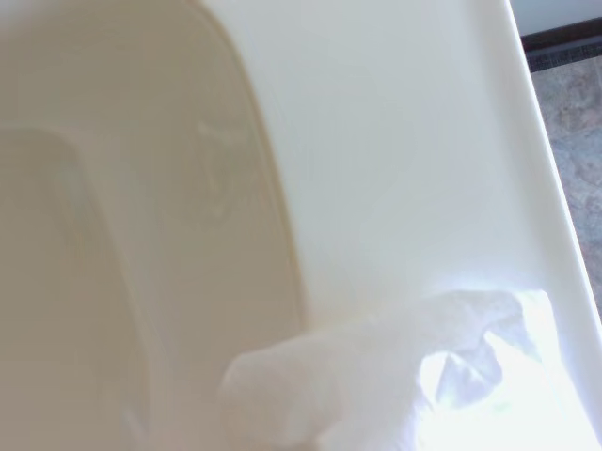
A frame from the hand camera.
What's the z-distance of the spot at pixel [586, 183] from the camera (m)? roughly 1.102 metres
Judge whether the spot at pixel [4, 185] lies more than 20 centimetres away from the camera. yes
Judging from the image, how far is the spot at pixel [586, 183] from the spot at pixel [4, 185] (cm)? roughly 106.7 centimetres
